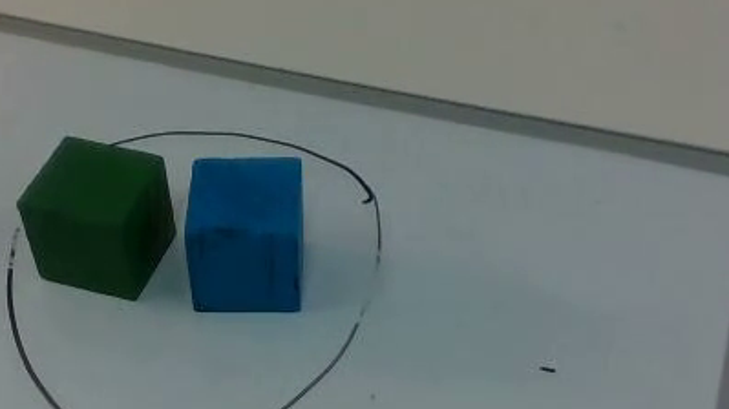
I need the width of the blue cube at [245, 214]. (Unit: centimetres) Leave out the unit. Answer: 5.0
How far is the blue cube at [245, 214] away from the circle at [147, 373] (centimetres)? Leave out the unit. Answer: 8.3
